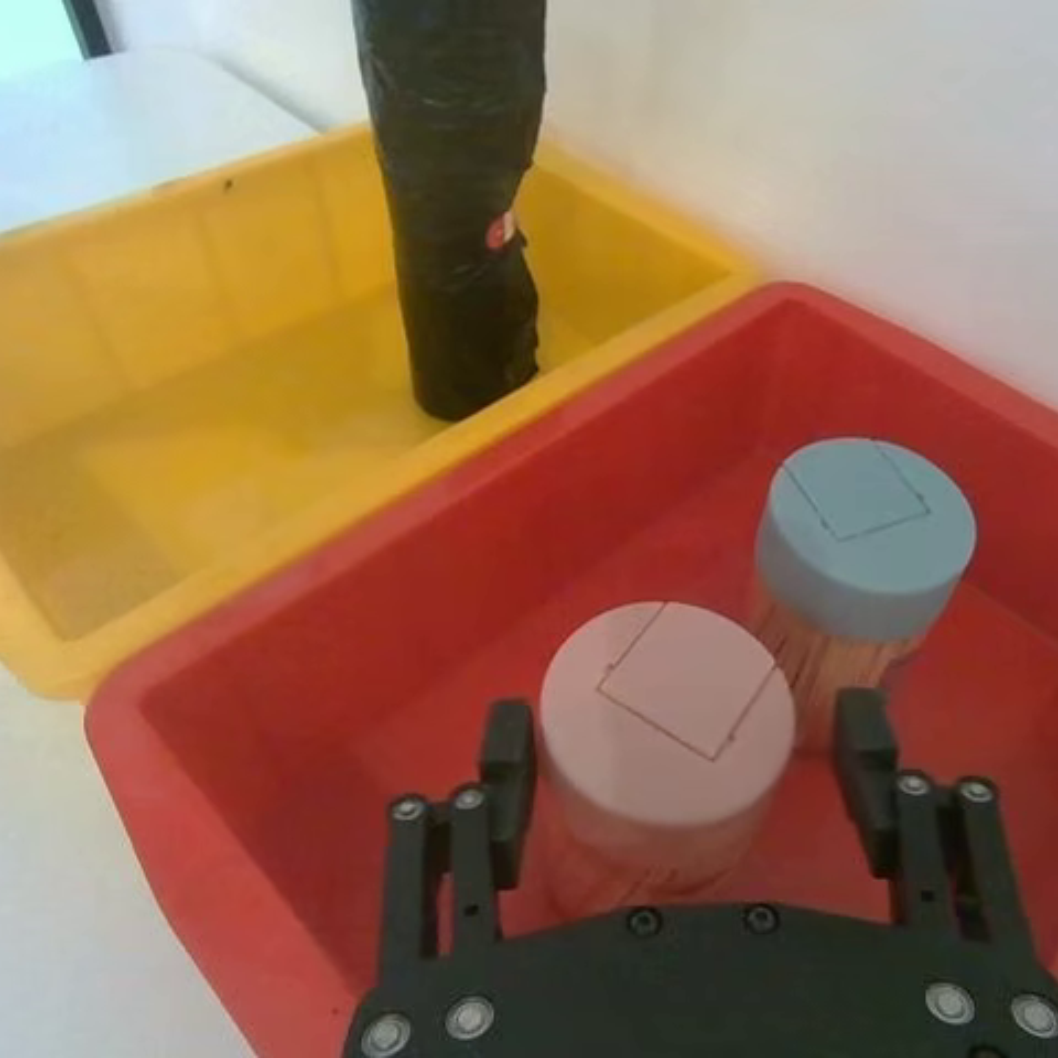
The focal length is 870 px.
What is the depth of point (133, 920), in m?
0.19
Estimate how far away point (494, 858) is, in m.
0.14
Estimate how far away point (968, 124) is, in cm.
22.4
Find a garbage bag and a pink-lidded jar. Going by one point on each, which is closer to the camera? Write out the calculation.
Garbage bag: at (455, 67), depth ~ 20.9 cm
Pink-lidded jar: at (666, 706), depth ~ 15.1 cm
Compare the depths: 15.1 < 20.9
Closer: pink-lidded jar
